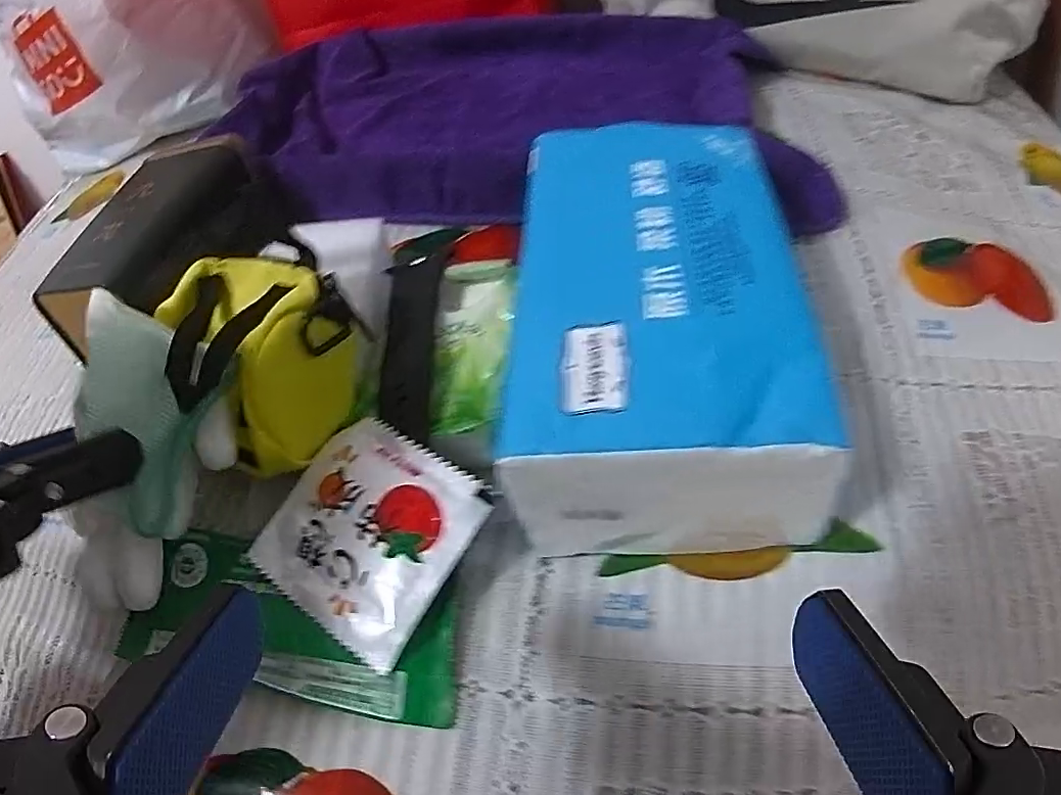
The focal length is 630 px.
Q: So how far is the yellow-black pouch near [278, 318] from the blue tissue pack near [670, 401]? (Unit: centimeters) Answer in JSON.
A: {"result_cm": 12.2}
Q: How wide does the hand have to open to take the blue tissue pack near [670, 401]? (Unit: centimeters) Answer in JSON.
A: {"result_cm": 8.3}
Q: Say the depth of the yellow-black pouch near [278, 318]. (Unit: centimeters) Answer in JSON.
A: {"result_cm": 18.7}
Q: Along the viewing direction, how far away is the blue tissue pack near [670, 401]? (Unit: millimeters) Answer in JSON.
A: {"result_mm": 147}
